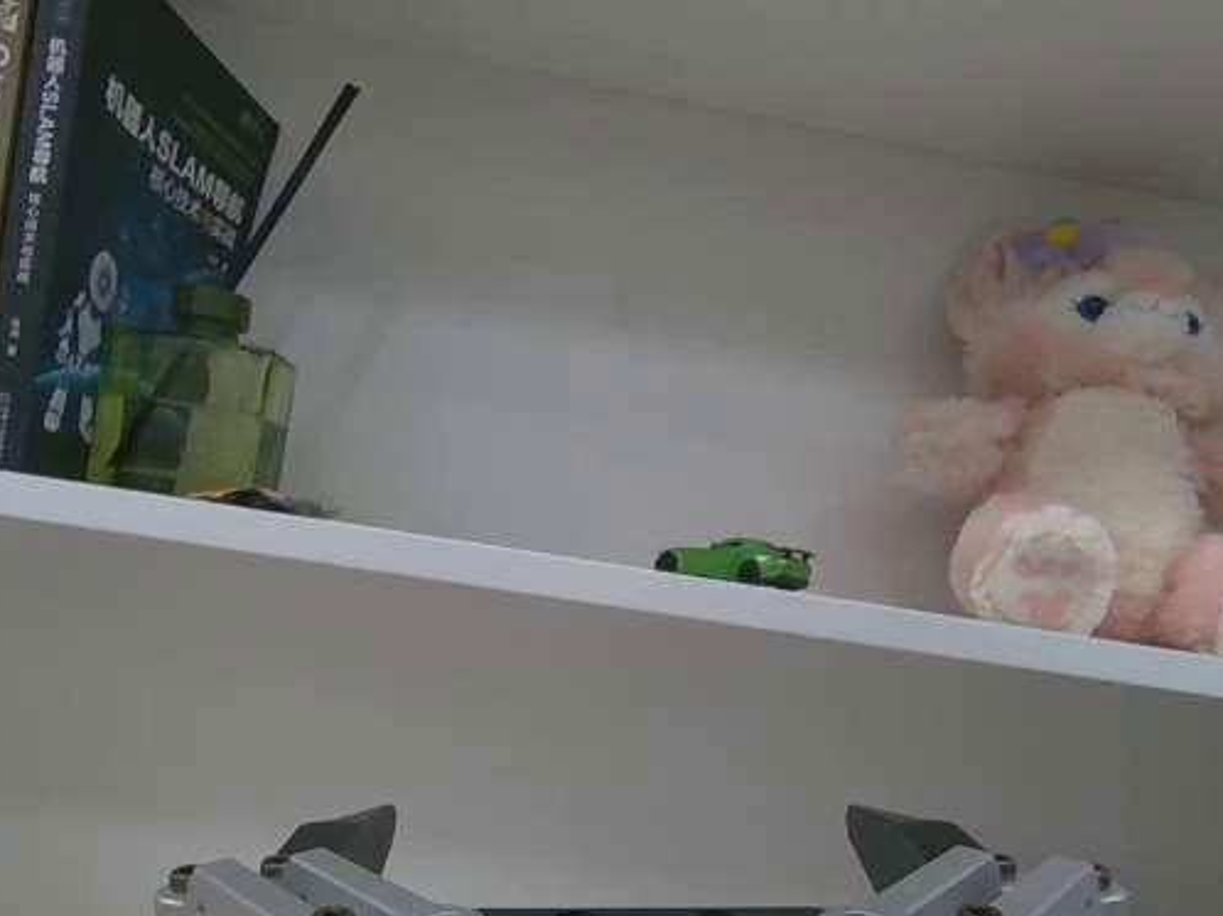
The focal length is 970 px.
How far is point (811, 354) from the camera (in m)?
0.658
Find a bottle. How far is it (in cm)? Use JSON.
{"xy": [195, 403], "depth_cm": 50.9}
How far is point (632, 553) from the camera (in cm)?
65.5
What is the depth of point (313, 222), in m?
0.632
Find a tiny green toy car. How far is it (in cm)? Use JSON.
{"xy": [757, 563], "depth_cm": 46.2}
